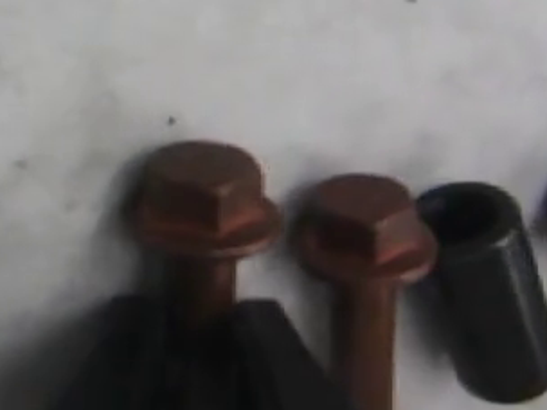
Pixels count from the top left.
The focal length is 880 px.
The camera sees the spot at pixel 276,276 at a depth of thirteen centimetres.
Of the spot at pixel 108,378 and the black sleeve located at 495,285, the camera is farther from the black sleeve located at 495,285.
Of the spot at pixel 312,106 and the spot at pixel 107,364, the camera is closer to the spot at pixel 107,364.
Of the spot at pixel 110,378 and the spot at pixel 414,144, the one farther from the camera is the spot at pixel 414,144.
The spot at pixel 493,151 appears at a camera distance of fifteen centimetres.
